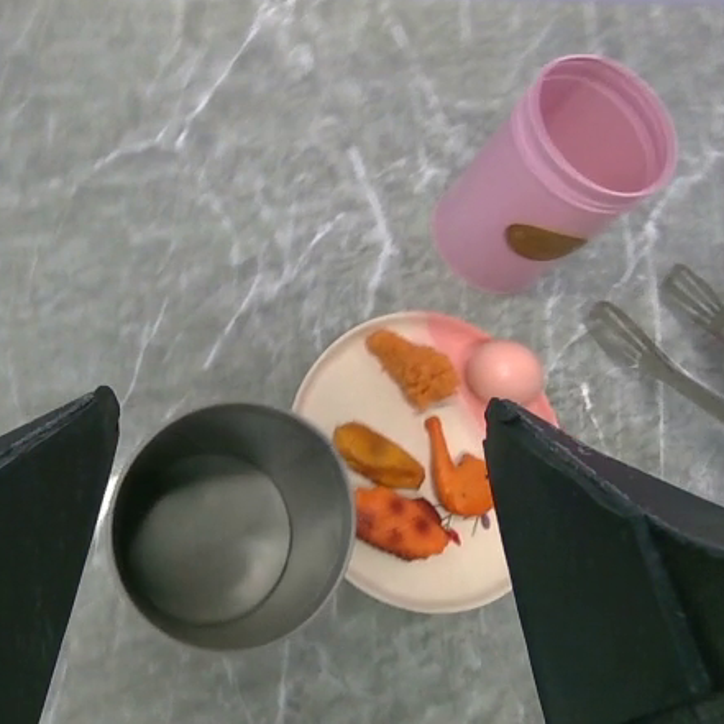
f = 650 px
> Gripper fingertips — closer to the pink cup or the plate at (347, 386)?
plate
> how much do we shift the wrist sideways to center the fingers on the pale pink egg
[inches]
right 5
> What is the depth gap between the gripper fingertips and the pale pink egg, along the approach direction only in inches? Number only.
7
